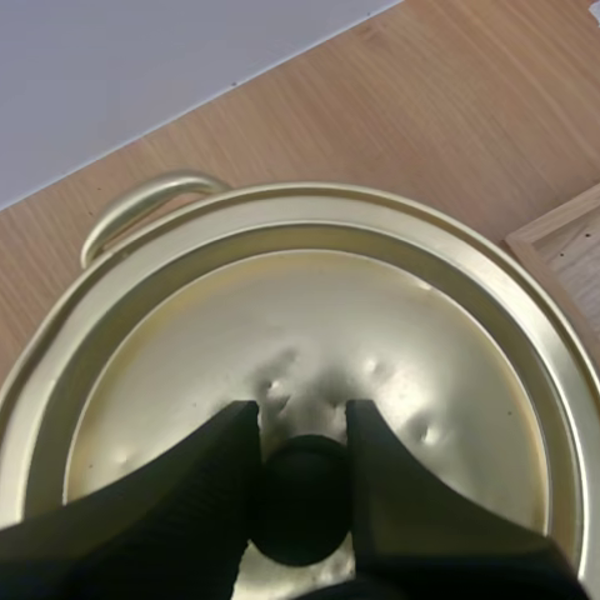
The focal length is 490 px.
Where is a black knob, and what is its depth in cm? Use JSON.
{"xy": [303, 503], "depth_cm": 11.2}
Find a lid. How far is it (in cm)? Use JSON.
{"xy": [320, 313], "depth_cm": 14.3}
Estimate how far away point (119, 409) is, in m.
0.138
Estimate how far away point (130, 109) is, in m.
0.233
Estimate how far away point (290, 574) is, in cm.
12.1
